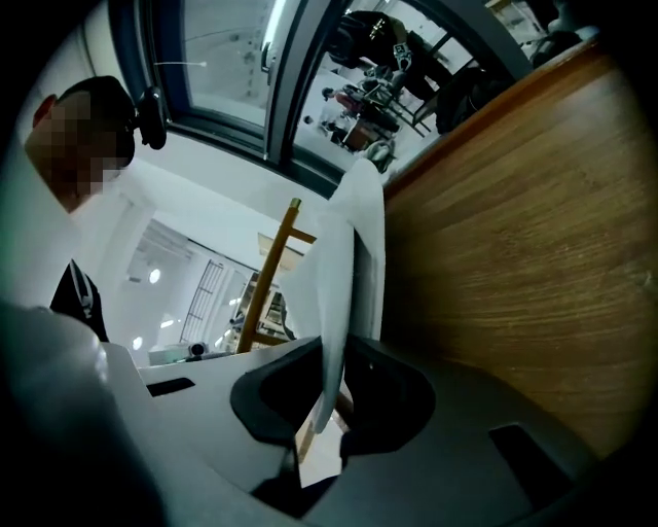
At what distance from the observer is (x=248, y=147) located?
2.043ft

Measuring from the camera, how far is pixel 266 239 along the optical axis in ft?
3.269

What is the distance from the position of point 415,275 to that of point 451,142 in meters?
0.143

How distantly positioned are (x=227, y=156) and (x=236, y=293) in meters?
6.388

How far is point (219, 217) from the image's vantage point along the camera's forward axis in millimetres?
880

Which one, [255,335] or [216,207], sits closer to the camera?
[255,335]

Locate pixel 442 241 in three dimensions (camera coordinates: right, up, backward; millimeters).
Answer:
(94, 18, -120)

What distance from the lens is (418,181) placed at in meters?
0.161

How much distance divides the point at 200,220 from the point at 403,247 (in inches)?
62.39

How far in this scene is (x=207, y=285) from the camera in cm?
520.8

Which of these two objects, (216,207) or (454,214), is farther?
(216,207)

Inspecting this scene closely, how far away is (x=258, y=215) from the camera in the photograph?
69.0cm

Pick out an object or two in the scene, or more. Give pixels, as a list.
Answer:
- table [514, 226]
- slipper [354, 238]

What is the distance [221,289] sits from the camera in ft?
17.875

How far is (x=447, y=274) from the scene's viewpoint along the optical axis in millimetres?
109

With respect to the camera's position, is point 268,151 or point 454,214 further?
point 268,151

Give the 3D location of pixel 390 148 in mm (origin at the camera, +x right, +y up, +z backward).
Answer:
(468, 969, -1116)

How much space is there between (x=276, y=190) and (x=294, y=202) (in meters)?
0.470
